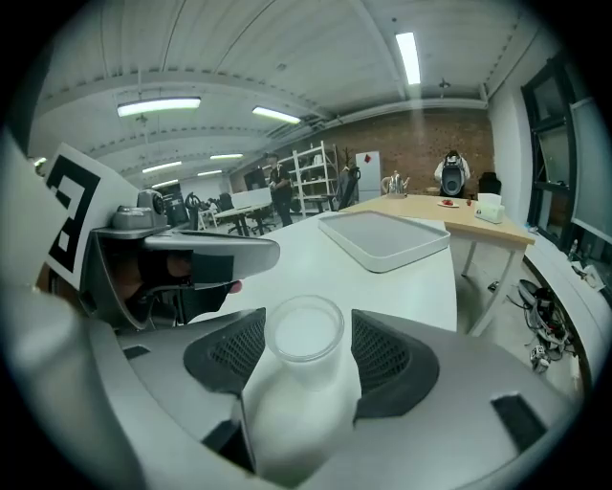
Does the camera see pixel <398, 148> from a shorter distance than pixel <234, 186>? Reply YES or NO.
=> YES
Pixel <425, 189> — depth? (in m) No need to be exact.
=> 2.5m from the camera.
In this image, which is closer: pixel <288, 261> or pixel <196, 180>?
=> Going with pixel <288, 261>.
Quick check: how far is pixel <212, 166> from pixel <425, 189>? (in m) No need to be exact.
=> 7.2m
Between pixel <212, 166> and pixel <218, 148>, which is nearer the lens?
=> Pixel <218, 148>.
